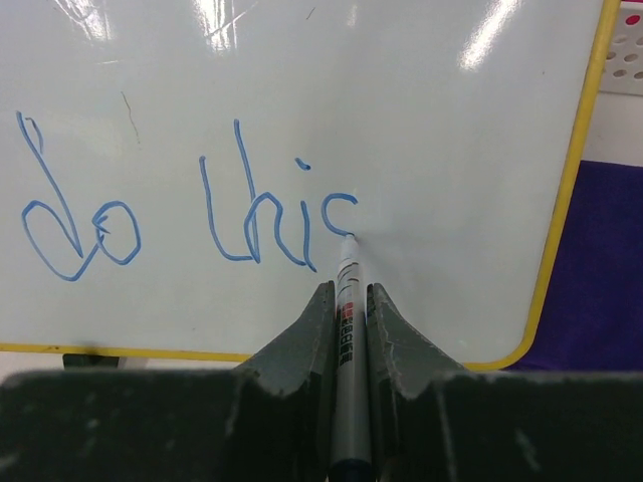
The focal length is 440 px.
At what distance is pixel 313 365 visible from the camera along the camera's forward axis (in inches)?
3.17

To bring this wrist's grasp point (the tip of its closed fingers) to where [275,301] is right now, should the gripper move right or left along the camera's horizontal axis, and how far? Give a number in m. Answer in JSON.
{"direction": "left", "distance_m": 0.035}

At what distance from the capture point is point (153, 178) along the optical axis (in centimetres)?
21.4

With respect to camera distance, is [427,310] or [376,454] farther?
[427,310]

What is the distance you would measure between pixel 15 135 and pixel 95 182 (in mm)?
39

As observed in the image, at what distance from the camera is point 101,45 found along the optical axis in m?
0.187

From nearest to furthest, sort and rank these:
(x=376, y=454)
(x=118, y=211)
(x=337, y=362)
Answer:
(x=376, y=454), (x=337, y=362), (x=118, y=211)

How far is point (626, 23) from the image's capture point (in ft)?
0.873

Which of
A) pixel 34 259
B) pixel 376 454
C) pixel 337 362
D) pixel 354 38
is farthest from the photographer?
pixel 34 259

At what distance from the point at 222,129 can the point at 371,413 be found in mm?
150

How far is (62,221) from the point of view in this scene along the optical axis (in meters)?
0.233

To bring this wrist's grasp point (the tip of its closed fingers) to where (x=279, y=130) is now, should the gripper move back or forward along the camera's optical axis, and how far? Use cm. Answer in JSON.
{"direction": "forward", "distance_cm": 4.5}

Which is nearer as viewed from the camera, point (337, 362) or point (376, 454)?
point (376, 454)

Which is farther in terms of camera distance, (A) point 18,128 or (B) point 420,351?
(A) point 18,128

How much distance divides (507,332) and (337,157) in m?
0.134

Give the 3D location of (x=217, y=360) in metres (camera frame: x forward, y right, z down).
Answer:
(0.261, -0.060, 0.071)

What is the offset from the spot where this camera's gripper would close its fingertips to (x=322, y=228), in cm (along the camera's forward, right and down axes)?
(6.6, -1.0, -2.3)

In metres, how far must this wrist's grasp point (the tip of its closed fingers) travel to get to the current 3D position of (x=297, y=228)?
0.075

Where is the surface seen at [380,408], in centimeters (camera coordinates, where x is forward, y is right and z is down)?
(7.7, 1.1, 3.0)

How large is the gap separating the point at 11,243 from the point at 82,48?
0.388 ft

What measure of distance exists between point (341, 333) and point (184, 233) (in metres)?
0.138

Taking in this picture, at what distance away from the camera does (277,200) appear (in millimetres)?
211

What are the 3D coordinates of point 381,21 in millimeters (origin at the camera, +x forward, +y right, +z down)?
(168, 24, -86)

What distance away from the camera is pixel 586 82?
168 mm

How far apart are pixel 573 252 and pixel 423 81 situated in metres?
0.172

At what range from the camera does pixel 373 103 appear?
183 mm

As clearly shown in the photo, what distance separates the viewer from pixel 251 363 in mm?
84
